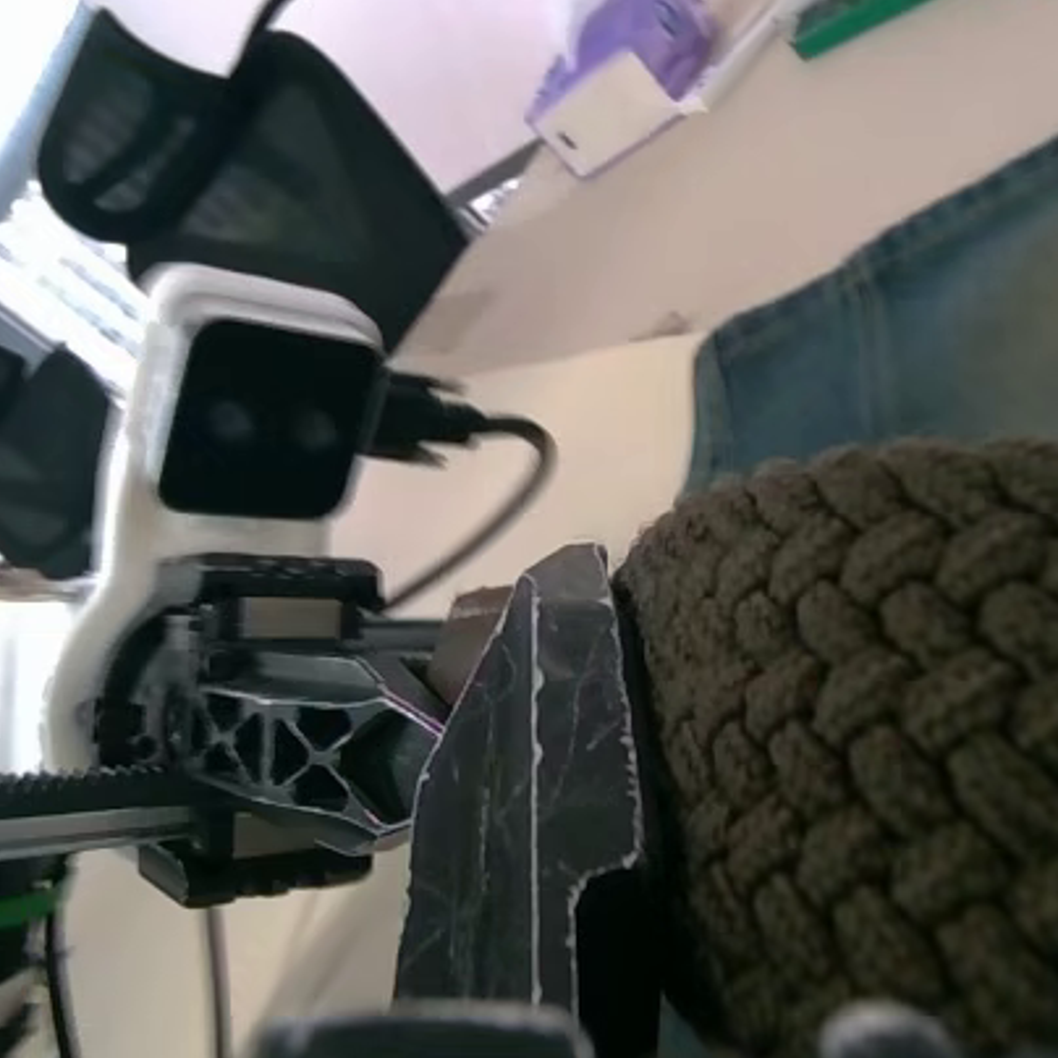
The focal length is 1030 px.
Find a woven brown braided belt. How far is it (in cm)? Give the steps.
Position in the image: (1027, 721)
Edges: (1009, 443), (1027, 1043)
Apparent span = √((1027 − 1009)² + (1043 − 443)²) = 600 px
Actual span ≈ 3.8 cm
Depth = focal length × actual span ÷ apparent span = 1030 × 3.8 ÷ 600 = 6.5 cm
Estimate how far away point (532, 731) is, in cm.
6.9
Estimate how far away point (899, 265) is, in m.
0.35
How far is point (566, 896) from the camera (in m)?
0.06
